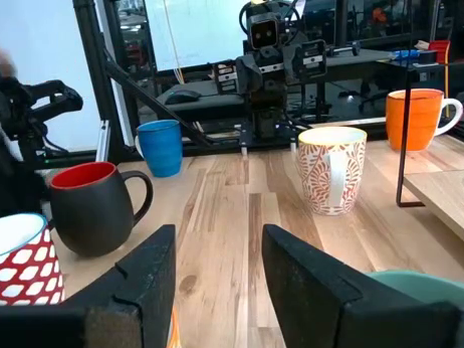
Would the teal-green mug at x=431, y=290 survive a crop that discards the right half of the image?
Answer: no
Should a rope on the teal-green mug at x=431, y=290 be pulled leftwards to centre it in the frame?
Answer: yes
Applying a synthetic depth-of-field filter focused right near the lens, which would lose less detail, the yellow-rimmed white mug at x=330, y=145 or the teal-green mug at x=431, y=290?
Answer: the teal-green mug
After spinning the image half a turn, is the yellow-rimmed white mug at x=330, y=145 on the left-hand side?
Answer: yes
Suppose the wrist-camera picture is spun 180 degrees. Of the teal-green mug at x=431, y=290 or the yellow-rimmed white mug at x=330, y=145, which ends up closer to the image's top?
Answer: the teal-green mug
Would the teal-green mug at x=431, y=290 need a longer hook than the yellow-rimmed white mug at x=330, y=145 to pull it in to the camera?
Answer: no
